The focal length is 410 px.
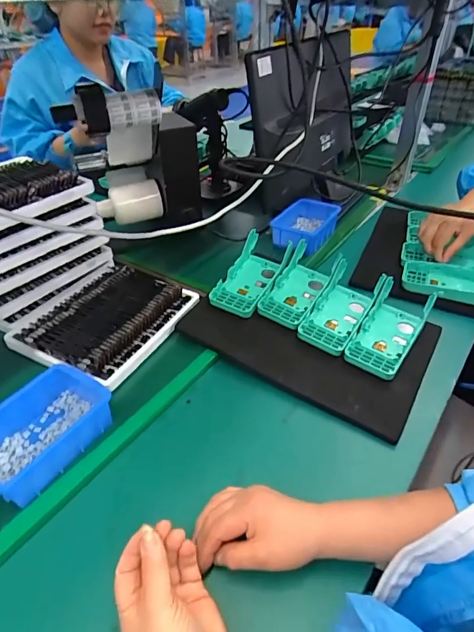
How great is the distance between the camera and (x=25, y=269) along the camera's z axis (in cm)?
63.5

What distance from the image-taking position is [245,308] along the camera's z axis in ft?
2.111

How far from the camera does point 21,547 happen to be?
0.413 m

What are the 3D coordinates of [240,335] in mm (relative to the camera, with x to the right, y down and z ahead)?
(6, 29, 608)

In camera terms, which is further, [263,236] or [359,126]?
[359,126]

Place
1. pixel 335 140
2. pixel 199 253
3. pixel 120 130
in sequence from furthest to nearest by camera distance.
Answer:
pixel 335 140
pixel 199 253
pixel 120 130

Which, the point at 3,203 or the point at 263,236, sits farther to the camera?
the point at 263,236

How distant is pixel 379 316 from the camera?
0.649 m

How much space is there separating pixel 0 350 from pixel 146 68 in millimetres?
951

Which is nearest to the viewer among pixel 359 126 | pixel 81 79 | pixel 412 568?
pixel 412 568

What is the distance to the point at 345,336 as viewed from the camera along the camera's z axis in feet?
2.006

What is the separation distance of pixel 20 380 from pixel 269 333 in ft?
1.161

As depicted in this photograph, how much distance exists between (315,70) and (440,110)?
3.173 feet

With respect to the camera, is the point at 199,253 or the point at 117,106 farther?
the point at 199,253

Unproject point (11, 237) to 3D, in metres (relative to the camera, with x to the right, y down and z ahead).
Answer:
(-0.327, -0.113, 0.591)

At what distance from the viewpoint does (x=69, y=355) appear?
1.822 ft

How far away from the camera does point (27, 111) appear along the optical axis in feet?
3.434

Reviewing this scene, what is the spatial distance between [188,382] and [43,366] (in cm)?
20.7

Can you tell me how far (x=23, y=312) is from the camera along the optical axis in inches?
25.58

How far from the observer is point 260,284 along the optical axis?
689 millimetres

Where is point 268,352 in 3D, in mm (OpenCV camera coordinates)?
(46, 53, 588)

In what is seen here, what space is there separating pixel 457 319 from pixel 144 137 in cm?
61.1

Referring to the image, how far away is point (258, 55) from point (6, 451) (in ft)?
2.211
